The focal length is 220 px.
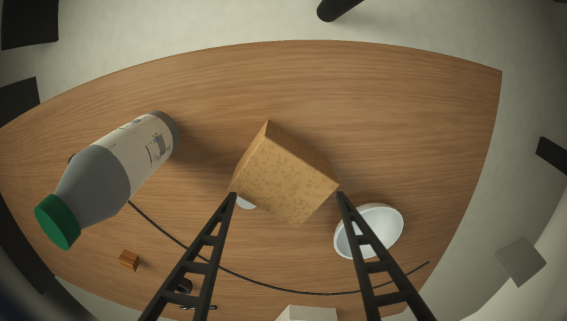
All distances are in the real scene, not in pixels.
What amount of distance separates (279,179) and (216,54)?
0.117m

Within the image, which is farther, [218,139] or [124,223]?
[124,223]

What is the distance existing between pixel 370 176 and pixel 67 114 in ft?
1.231

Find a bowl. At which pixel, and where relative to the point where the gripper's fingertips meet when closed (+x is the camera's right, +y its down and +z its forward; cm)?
[379,223], offset (11.5, 5.1, 7.9)

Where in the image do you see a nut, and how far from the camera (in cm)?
[186,285], 29.2 cm

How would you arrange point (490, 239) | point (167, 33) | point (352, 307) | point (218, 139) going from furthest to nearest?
point (490, 239)
point (167, 33)
point (352, 307)
point (218, 139)

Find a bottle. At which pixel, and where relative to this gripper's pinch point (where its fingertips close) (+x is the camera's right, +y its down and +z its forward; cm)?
[106,176], offset (-10.5, -1.6, -6.5)

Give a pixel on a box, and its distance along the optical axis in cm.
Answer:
(283,176), 16.3 cm

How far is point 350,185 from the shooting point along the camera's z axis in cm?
22.1

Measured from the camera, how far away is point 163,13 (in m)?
0.699

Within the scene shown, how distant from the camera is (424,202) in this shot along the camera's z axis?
23.5cm

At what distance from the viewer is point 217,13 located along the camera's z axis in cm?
72.3

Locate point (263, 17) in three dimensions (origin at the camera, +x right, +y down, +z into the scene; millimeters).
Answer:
(-81, -566, 739)

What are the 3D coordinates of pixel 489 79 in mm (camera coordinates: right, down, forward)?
(243, -95, 163)

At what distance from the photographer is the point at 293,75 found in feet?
0.567

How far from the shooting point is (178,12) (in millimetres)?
705

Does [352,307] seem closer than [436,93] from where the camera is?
No

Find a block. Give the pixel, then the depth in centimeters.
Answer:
[129,260], 26.5 centimeters

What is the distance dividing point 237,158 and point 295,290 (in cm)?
24.5

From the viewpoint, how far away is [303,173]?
0.162m

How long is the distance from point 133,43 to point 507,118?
2.217 meters

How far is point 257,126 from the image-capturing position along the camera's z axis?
19.3cm
